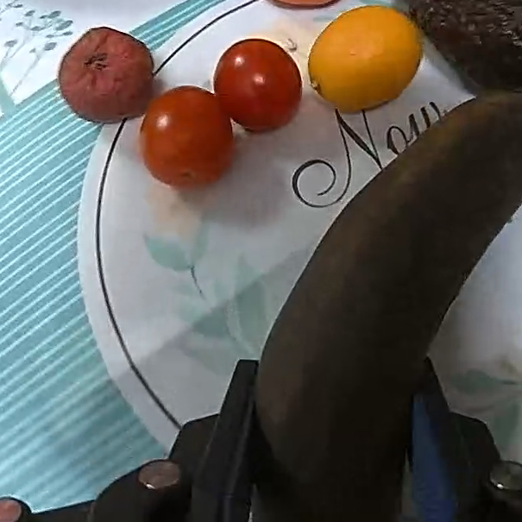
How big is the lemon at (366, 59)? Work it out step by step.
True size ≈ 3.0 cm
Edge pixels: (330, 23), (401, 94)
Size in the image = √((401 − 330)² + (94 − 23)²) = 100 px
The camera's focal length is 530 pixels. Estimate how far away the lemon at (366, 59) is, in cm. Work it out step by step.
Distance from the camera = focal length × true size / size in the image = 530 × 3.0 / 100 = 15.9 cm
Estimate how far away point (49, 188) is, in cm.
15.6
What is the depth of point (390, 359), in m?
0.099
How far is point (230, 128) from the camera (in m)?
0.150
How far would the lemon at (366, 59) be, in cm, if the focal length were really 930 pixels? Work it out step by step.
Distance from the camera = focal length × true size / size in the image = 930 × 3.0 / 100 = 27.9 cm
